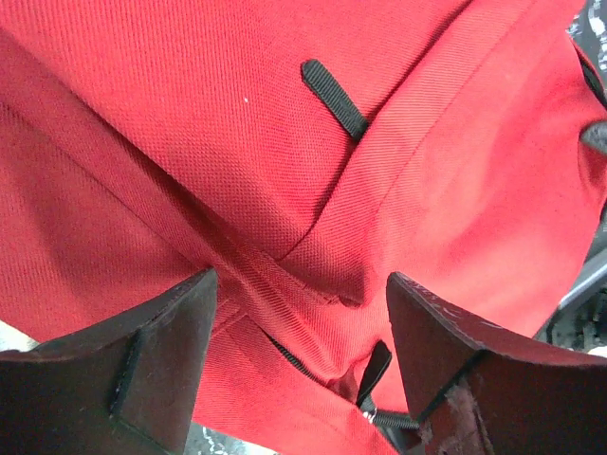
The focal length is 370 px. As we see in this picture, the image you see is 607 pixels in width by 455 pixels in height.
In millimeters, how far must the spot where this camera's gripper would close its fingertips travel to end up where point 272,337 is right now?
31

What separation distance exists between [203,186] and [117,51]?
44 millimetres

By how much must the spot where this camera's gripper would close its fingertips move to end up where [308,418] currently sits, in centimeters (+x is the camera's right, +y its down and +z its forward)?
(0.4, 7.2, 3.0)

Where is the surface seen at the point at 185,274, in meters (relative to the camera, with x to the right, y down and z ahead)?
(-0.047, 0.017, 0.145)

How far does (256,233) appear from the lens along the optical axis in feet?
0.415

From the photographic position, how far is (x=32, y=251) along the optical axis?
0.128 metres

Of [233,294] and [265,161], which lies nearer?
[265,161]

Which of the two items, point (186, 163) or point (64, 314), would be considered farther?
point (64, 314)

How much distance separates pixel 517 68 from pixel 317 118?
5.23 inches

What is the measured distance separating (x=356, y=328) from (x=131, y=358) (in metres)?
0.114

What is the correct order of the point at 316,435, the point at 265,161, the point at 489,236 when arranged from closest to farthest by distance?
the point at 265,161 → the point at 316,435 → the point at 489,236

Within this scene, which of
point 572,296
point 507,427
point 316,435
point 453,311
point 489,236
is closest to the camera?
point 507,427

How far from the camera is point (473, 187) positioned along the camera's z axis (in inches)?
8.11

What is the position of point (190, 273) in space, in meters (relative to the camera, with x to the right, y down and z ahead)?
(-0.045, 0.017, 0.145)

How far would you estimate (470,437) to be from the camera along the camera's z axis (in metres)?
0.076

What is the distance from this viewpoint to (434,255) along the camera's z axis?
19.7 centimetres

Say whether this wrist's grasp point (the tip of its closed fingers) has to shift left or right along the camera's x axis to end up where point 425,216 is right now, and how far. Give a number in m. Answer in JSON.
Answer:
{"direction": "right", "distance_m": 0.061}

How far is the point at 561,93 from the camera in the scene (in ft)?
0.784

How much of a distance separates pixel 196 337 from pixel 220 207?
0.044 metres

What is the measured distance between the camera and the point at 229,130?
115 millimetres

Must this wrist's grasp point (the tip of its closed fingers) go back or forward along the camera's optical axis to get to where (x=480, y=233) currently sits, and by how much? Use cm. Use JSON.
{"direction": "forward", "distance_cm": 6.4}

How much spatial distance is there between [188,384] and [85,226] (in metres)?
0.066

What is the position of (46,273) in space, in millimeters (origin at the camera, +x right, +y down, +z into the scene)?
(-92, 15, 131)

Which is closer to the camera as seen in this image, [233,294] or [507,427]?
[507,427]

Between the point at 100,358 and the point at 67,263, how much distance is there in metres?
0.083

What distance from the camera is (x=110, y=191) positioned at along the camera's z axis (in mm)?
126

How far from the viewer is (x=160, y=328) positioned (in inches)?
3.65
